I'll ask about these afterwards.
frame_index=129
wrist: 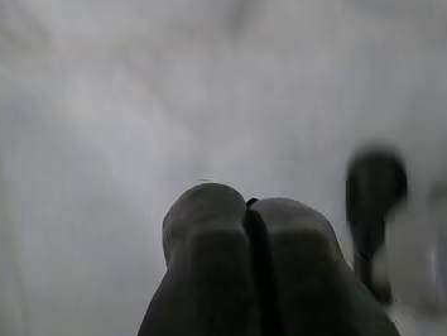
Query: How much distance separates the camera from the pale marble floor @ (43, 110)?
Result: 66.0 cm
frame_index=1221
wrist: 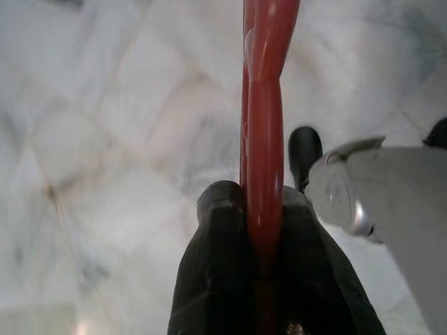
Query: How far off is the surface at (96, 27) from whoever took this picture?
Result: 67.8 cm
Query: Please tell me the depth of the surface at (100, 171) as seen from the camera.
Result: 73.0 cm
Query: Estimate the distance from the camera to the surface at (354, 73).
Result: 60.2 cm
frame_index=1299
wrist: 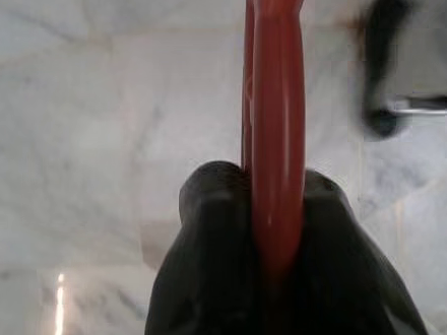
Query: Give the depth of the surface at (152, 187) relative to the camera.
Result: 72.2 cm
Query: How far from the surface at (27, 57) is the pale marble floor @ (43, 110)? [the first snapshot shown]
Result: 7.1 cm
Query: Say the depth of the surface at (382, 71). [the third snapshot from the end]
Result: 61.7 cm
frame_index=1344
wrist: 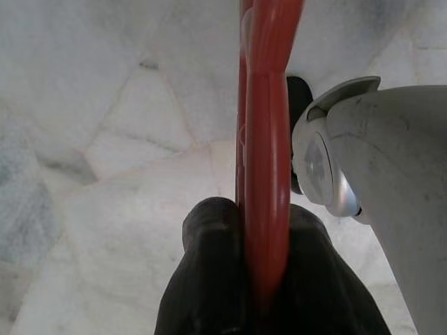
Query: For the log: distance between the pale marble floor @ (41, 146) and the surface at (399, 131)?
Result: 65.5 cm
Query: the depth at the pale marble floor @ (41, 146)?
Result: 66.3 cm
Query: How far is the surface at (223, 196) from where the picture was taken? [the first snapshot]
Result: 9.4 cm
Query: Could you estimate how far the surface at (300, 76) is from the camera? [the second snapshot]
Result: 61.8 cm
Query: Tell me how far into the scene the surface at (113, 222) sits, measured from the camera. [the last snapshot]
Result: 69.1 cm
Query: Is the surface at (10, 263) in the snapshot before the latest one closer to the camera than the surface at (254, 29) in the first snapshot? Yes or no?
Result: no
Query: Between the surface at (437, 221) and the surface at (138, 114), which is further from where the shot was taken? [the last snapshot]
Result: the surface at (138, 114)
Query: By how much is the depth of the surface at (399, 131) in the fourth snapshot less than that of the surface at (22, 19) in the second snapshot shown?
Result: 62.4 cm
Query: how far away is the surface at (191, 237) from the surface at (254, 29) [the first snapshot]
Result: 57.8 cm
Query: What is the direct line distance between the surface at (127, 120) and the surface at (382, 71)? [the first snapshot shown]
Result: 31.7 cm
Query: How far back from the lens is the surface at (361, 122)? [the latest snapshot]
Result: 20.8 cm
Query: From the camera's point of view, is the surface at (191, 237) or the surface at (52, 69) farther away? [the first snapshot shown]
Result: the surface at (52, 69)
